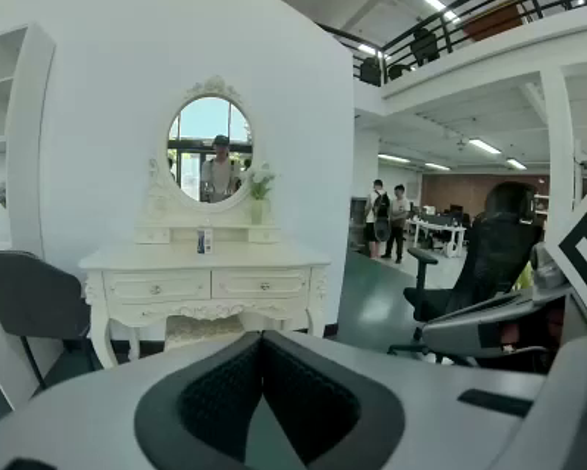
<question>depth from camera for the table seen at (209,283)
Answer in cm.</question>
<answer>About 79 centimeters</answer>
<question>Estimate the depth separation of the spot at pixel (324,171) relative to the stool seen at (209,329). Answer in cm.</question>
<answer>About 43 centimeters</answer>
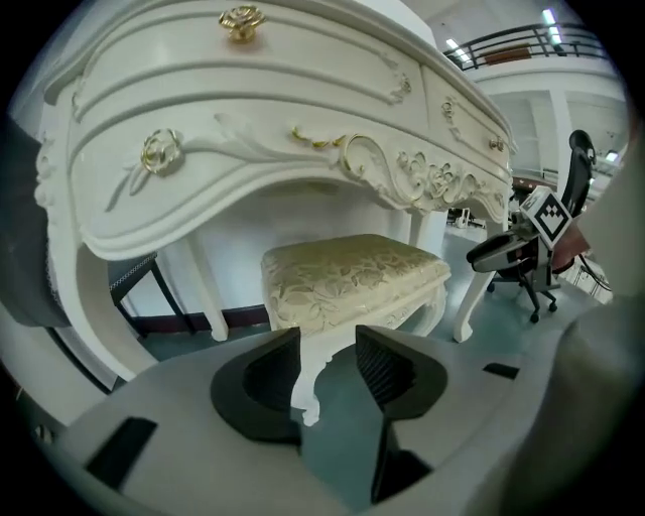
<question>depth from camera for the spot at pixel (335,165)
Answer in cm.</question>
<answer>About 10 centimeters</answer>
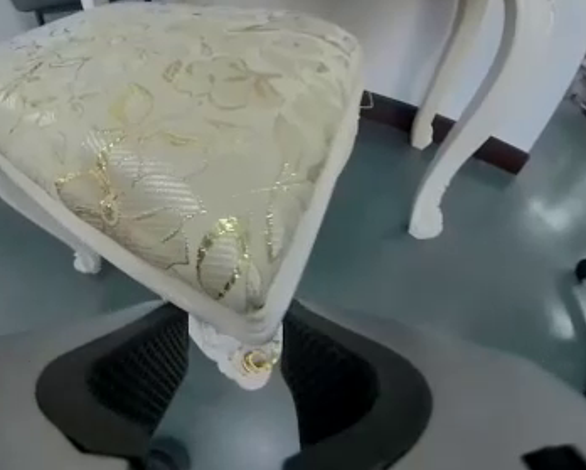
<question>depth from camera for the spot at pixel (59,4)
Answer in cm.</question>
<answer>About 36 centimeters</answer>
